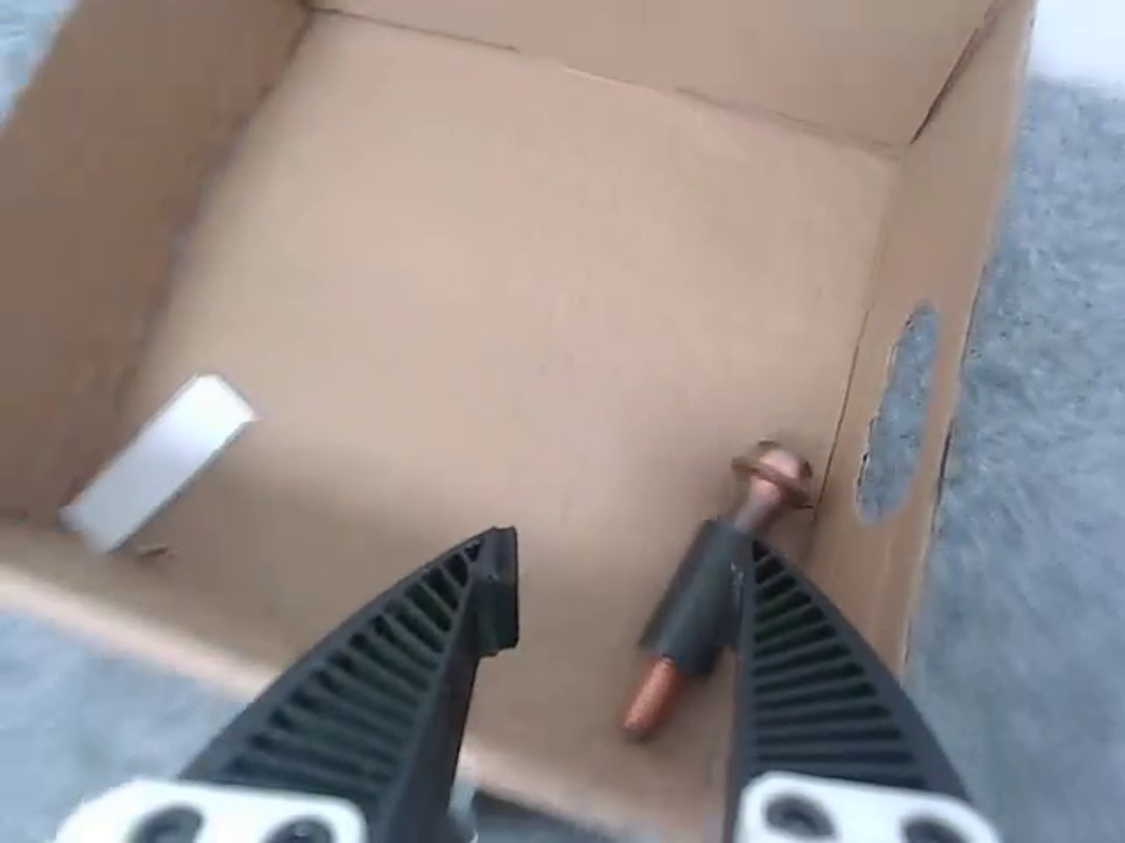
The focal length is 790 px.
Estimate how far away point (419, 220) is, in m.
0.221
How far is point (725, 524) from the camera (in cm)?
19.0
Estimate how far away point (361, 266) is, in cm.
21.8
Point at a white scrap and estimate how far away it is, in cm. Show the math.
Location: (160, 459)
Edge pixels: (132, 439), (182, 491)
Span in pixels = √((182 − 132)² + (491 − 439)²) = 72 px
Actual span ≈ 2.0 cm
Depth = focal length × actual span / span in pixels = 790 × 2.0 / 72 = 21.9 cm
